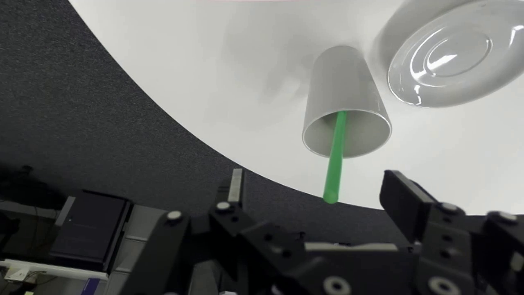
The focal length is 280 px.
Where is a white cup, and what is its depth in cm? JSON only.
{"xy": [342, 87], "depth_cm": 27.3}
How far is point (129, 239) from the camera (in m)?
2.806
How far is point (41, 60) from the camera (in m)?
1.366
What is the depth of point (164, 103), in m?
0.436
